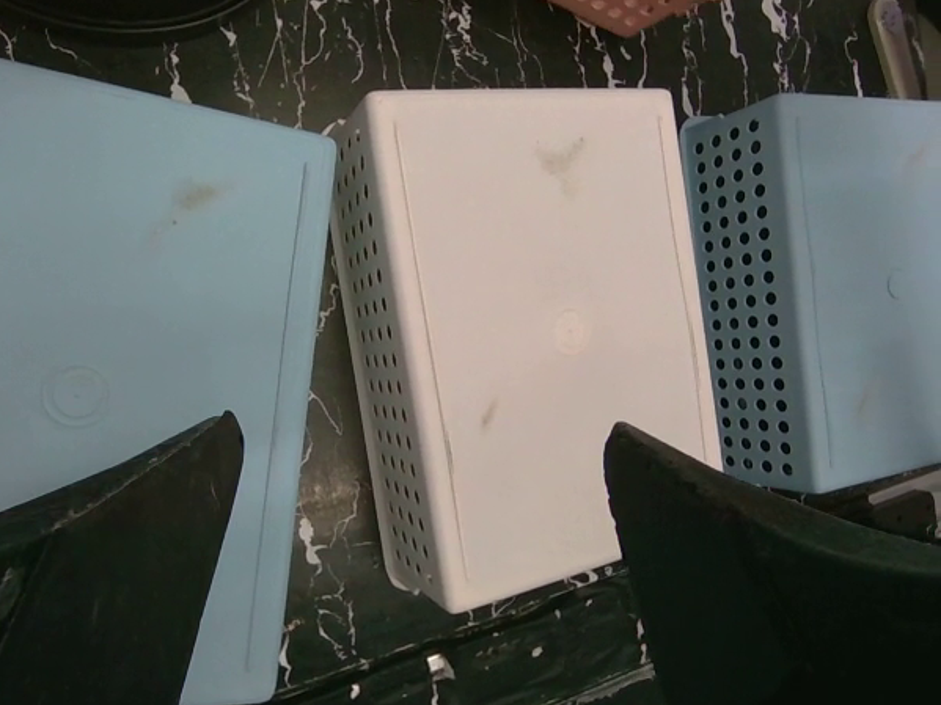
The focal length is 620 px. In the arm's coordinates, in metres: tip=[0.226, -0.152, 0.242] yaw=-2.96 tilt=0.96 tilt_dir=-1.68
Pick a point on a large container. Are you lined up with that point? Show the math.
Large container: at (512, 248)
Spot straight below the gripper: (307, 409)
Offset right in the image ≈ 0.106 m
Offset up in the image ≈ 0.083 m
Image right, in the arm's axes = (cos(yaw), sin(yaw)) = (cos(-2.96), sin(-2.96)) = (-0.984, -0.181)
Image up, in the arm's axes = (-sin(yaw), cos(yaw)) = (0.181, -0.984)
Move = offset right · image right + offset up · image up = 0.106 · (-0.984, -0.181) + 0.083 · (0.181, -0.984) = (-0.089, -0.101) m
Goal = tip + move = (0.226, -0.152) + (-0.089, -0.101) = (0.137, -0.253) m
Distance to move = √((-0.089)² + (-0.101)²) = 0.135 m
Lined up (within 0.02 m)? 0.135 ≥ 0.02, so no
